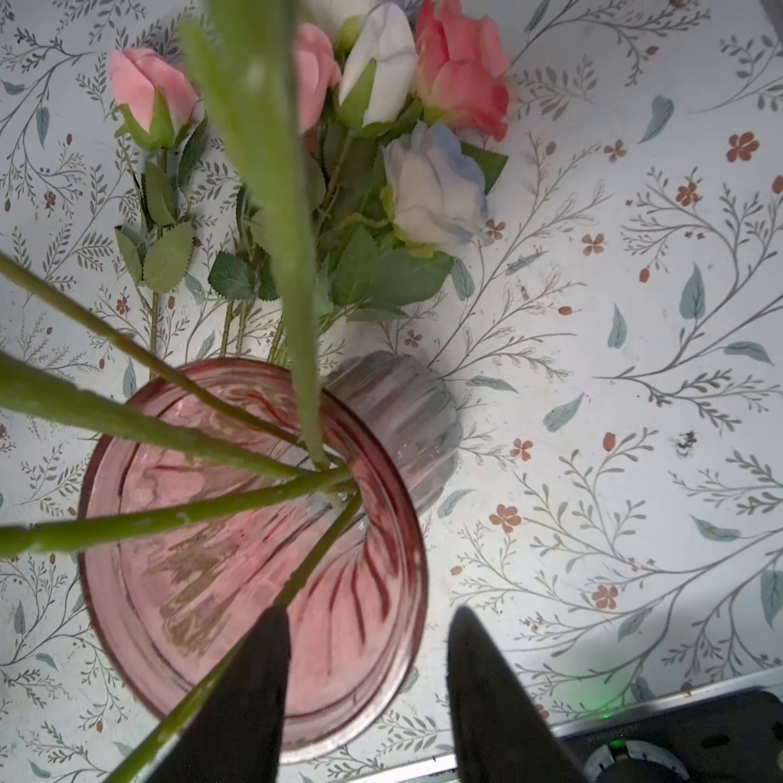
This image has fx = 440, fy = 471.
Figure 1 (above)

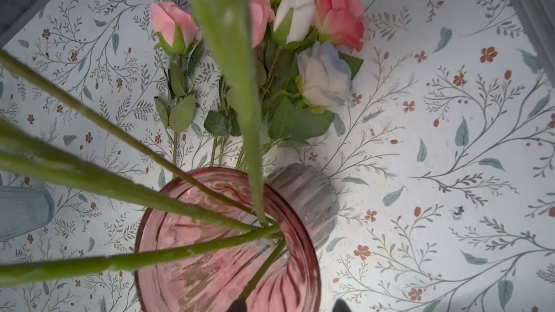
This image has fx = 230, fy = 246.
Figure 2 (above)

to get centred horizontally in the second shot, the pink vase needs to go right.
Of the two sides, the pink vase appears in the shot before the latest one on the left.
